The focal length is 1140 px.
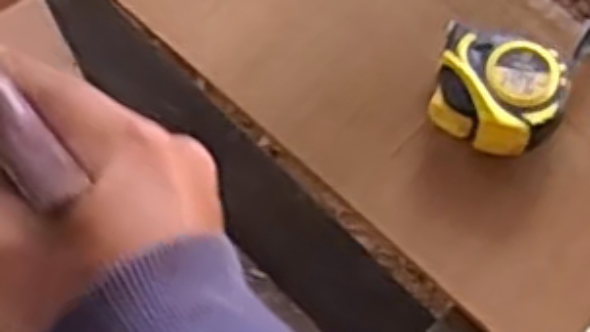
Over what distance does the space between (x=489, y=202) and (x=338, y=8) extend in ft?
0.54

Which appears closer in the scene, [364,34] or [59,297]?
[59,297]

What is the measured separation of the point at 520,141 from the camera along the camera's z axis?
69.4 cm

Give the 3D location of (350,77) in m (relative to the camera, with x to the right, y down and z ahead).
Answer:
(0.036, -0.058, 0.746)

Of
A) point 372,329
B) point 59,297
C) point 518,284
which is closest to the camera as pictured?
point 59,297

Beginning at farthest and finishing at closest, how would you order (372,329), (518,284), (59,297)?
(372,329), (518,284), (59,297)

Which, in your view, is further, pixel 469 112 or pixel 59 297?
pixel 469 112

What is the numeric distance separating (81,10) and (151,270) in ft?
1.80

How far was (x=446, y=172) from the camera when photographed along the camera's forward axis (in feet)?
2.36

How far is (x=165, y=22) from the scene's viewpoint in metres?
0.76

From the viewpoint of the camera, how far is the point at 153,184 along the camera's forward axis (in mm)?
365

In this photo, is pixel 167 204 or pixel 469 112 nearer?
pixel 167 204

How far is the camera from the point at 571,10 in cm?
177.7

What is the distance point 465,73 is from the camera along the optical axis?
69.6cm

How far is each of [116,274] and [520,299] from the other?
38.8 cm

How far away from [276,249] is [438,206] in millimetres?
206

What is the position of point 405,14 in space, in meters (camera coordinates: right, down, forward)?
(0.073, -0.100, 0.756)

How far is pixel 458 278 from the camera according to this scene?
0.69 m

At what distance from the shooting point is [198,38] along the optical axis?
75.4cm

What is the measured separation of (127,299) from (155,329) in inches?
0.49

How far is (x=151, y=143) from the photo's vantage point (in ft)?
1.22

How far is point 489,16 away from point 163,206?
43.8cm

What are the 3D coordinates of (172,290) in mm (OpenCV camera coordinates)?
(-38, 38, 353)
